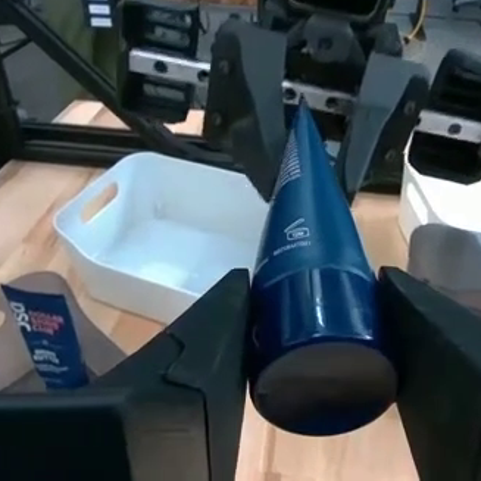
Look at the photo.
<question>Shift the hand to face the slim dark blue tube at 321,378: how much over and up or down?</question>
<answer>Left 0.3 cm, down 0.2 cm</answer>
<question>fingertips to the small dark blue tube at 40,309, forward component along the approach axis only?</question>
<answer>Around 16.5 cm</answer>
<question>depth of the slim dark blue tube at 321,378</question>
<answer>Around 8.5 cm</answer>
<question>What would it take, sideways and vertically, for the arm to point at the small dark blue tube at 40,309?</question>
<answer>Left 16.2 cm, down 10.8 cm</answer>
